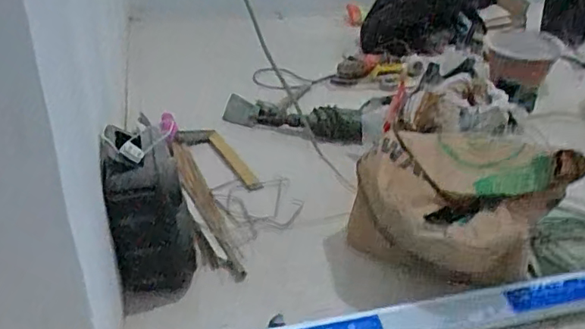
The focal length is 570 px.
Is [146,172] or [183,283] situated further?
[183,283]

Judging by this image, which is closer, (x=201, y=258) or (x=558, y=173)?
(x=558, y=173)

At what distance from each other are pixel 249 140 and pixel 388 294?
2.039 feet

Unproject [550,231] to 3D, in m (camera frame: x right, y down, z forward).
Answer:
(0.543, 0.141, 1.200)

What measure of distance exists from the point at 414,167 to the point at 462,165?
11.0 cm

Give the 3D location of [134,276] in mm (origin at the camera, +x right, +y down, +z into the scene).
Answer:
(-291, 206, 1049)

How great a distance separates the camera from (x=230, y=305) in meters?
1.221

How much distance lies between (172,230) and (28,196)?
1.249 feet

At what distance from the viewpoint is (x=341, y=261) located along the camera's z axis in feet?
3.935

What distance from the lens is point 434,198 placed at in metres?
1.043

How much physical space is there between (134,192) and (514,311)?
69.1 cm

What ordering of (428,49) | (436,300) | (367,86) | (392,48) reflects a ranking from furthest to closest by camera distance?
(392,48) > (428,49) > (367,86) > (436,300)

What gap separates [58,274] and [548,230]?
3.167 ft

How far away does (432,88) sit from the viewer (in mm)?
1289

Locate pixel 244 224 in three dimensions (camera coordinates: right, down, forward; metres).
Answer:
(-0.104, 0.130, 1.231)

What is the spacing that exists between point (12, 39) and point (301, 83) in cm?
130.0

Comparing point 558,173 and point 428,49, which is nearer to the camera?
point 558,173

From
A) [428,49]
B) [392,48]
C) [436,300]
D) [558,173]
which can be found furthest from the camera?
[392,48]

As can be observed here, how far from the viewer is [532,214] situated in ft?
3.017

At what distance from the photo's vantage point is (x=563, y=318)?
1.033 metres

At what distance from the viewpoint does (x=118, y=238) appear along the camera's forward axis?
1.007 metres

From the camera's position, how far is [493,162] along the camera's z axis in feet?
3.485

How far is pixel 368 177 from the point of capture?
43.14 inches
